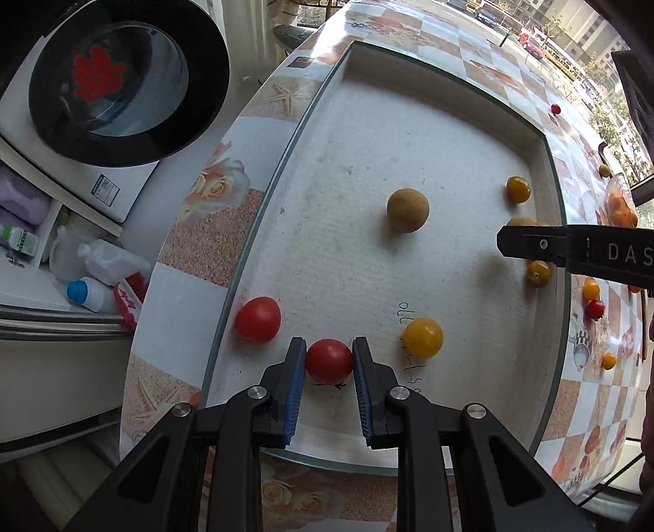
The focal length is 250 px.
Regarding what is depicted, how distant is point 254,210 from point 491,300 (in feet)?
0.542

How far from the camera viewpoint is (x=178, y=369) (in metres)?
0.123

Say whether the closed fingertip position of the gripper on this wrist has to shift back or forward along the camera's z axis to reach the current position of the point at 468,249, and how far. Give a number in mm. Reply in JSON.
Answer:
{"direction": "forward", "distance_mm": 18}

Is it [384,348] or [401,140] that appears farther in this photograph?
[401,140]

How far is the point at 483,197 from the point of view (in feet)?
0.523

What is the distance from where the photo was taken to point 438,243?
14.7cm

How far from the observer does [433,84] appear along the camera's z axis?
16.4 centimetres

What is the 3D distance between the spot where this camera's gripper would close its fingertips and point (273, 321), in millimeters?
33

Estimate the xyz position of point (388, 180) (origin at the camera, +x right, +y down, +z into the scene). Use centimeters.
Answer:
(3.9, -6.4, 15.3)

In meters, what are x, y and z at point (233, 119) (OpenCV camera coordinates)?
(-0.375, -0.626, 0.791)

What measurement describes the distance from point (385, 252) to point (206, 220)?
11.2 cm

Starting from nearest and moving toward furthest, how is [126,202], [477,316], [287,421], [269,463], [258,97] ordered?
1. [287,421]
2. [269,463]
3. [477,316]
4. [258,97]
5. [126,202]

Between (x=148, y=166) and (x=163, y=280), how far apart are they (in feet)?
2.703

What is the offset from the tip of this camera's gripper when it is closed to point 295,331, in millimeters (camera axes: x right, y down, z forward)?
(-18, -7, 1)

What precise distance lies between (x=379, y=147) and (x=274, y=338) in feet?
0.469

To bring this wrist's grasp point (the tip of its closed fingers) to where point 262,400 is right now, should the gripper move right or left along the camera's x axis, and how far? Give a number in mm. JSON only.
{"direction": "left", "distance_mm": 21}

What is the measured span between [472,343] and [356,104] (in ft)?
0.642

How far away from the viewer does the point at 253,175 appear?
0.150 metres

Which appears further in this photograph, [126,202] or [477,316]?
[126,202]

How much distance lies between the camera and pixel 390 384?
0.279 feet

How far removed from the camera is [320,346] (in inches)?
4.55

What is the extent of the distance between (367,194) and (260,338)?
10.4 centimetres

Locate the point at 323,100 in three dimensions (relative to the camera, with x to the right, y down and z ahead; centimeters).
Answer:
(-0.4, -12.0, 13.8)

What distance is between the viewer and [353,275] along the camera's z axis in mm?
139

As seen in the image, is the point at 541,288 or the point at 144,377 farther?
the point at 541,288

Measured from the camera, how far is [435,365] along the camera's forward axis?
13.4 centimetres

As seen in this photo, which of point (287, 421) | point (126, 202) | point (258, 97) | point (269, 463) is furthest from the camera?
point (126, 202)
